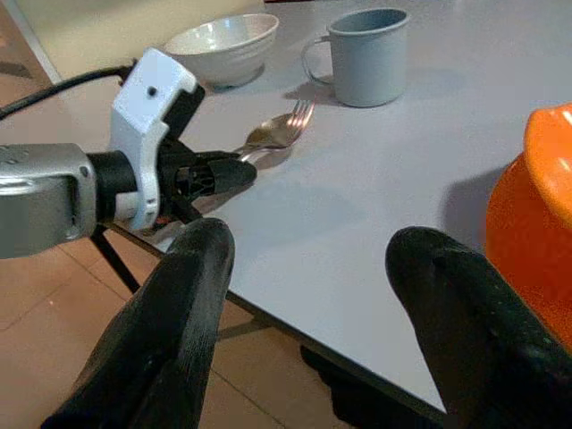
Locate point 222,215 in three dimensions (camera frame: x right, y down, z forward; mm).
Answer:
(-51, 4, 289)

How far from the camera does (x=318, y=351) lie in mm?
202

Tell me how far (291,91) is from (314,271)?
27.5 cm

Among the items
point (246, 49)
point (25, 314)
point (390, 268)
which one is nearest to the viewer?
point (390, 268)

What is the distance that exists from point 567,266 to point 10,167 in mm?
277

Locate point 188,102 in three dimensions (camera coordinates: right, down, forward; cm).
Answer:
(-5.8, -6.4, 21.3)

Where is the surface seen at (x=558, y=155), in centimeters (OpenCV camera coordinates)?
(14.8, -3.0, 19.5)

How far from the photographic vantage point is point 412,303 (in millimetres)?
87

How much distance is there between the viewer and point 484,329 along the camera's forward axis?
2.38 inches

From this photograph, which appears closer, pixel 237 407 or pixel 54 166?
pixel 54 166

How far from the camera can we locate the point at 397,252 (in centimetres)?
9.4

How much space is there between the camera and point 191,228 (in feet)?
0.31

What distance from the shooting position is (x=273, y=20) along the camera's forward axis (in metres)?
0.47

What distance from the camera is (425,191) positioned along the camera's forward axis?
265 millimetres

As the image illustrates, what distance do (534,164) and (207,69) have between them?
0.37 metres

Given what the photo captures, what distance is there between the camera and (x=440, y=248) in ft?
0.27

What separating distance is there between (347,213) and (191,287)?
20.8 cm

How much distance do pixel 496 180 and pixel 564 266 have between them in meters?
0.09

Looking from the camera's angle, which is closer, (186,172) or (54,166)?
(54,166)

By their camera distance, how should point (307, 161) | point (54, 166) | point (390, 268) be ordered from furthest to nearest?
point (307, 161) → point (54, 166) → point (390, 268)

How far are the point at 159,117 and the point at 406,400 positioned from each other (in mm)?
197

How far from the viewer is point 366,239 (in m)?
0.24

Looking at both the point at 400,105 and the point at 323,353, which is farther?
the point at 400,105
